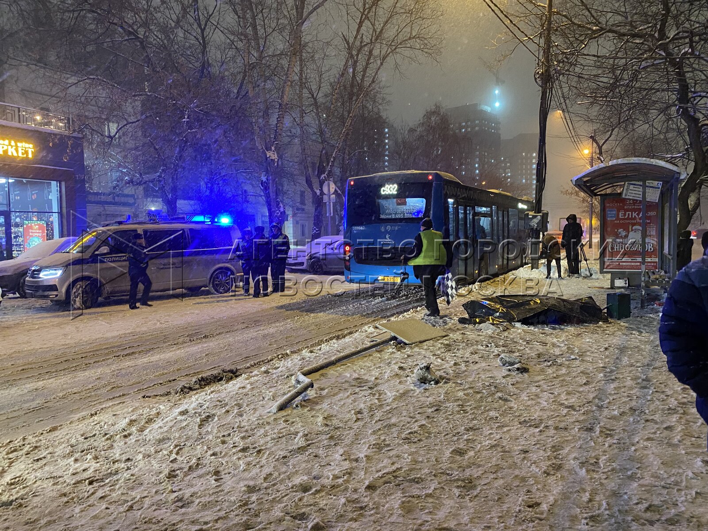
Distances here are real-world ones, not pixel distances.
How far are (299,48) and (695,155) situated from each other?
1529cm

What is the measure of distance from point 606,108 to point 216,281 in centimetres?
1235

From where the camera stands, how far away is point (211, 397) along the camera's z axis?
5.27 m

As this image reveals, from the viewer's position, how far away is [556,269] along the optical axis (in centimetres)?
2034

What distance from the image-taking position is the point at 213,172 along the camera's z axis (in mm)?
24953

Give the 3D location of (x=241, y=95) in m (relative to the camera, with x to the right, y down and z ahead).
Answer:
(-5.48, -8.29, 23.86)

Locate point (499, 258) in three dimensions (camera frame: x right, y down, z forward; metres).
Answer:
(5.20, -0.26, 17.47)

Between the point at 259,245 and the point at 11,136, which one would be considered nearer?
the point at 259,245

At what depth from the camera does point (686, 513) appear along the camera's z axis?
2.92 m

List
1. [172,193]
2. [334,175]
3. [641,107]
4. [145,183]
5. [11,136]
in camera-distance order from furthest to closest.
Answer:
1. [334,175]
2. [145,183]
3. [172,193]
4. [11,136]
5. [641,107]

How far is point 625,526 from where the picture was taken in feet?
9.25

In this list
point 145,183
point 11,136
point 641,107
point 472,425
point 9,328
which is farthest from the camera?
point 145,183

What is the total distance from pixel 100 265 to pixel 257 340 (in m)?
5.55

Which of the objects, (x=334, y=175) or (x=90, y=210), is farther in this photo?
(x=334, y=175)

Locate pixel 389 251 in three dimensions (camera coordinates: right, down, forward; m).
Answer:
(0.94, -0.38, 12.99)

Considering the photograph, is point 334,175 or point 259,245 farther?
point 334,175

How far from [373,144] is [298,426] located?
3459cm

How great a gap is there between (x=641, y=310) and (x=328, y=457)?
9160 millimetres

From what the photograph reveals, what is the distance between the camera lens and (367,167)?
37.8 m

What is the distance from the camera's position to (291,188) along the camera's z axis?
49.3m

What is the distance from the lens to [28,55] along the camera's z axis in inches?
864

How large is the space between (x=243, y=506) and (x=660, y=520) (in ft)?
8.32

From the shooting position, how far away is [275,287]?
14.3 meters
